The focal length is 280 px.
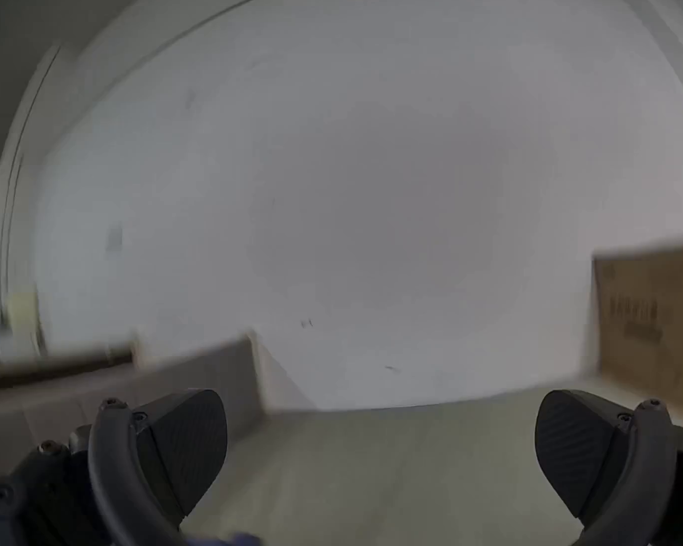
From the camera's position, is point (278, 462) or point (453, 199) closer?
point (278, 462)

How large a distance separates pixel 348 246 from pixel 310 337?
42.0cm

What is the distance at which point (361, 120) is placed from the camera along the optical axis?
44.80 inches

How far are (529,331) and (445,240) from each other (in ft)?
1.743

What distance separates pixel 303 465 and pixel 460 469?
1.465 feet

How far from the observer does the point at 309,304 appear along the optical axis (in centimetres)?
118.5

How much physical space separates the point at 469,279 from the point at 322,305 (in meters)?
0.610

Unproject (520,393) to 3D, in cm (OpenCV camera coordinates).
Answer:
(75.1, 53.2, 98.0)

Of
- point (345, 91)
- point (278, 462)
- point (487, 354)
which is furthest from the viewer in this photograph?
point (345, 91)

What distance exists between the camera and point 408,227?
1.096 meters

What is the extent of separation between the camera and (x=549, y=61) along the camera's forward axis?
0.902 meters

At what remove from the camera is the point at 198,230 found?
1.317 meters

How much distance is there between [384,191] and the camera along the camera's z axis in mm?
1117

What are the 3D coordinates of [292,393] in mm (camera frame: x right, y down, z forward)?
(-232, 540, 1201)

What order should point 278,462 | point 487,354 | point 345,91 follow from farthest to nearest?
point 345,91 > point 487,354 > point 278,462

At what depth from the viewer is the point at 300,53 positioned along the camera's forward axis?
121.5cm

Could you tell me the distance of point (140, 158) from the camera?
144.2 cm

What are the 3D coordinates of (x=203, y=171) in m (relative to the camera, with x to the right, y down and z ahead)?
(-0.734, -0.517, 1.320)

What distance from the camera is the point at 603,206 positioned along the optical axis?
88.6 cm

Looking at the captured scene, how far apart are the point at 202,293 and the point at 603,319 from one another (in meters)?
1.815

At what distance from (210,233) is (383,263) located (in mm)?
847

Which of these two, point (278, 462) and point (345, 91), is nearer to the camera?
point (278, 462)
